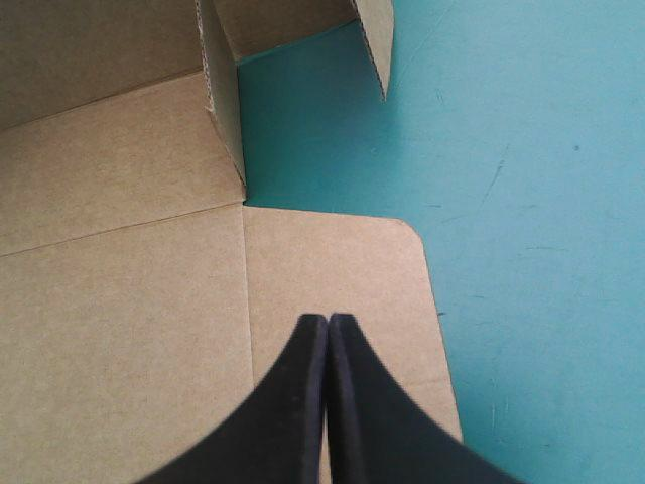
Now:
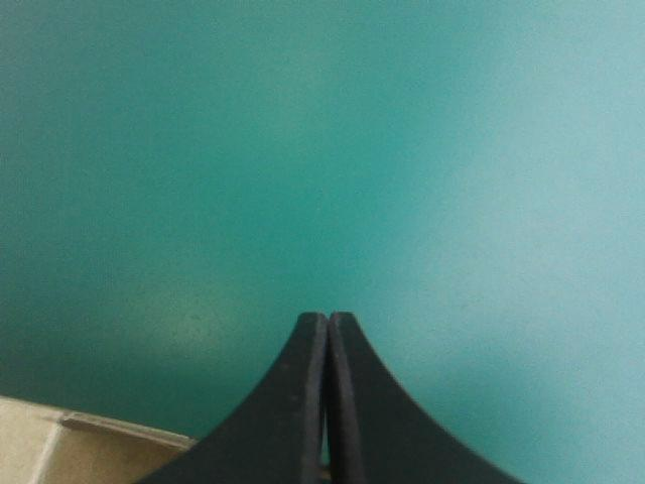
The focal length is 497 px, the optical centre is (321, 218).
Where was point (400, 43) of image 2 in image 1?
out of view
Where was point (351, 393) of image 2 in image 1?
on the gripper
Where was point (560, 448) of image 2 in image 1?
out of view
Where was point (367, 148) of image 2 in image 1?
out of view
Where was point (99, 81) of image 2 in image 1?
out of view
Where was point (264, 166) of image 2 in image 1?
out of view
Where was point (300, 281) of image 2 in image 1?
out of view
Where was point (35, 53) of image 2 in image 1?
out of view
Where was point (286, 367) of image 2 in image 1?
on the gripper
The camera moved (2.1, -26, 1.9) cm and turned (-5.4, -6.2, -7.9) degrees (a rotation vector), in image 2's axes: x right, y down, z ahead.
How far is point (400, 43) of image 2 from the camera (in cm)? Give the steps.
In image 1: out of view, so can't triangulate
Estimated depth ≈ 34.9 cm
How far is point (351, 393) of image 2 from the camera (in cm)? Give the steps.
In image 1: it moves with the camera, so can't triangulate
Estimated depth ≈ 8.4 cm
